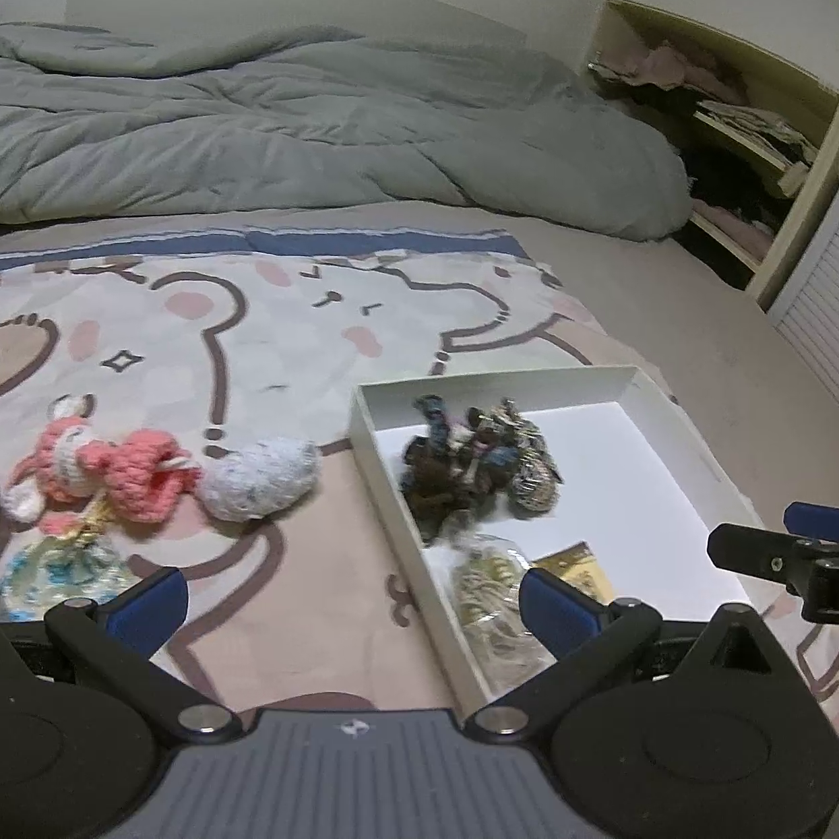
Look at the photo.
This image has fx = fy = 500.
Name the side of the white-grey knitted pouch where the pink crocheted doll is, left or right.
left
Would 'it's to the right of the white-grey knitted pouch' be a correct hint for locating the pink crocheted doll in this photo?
no
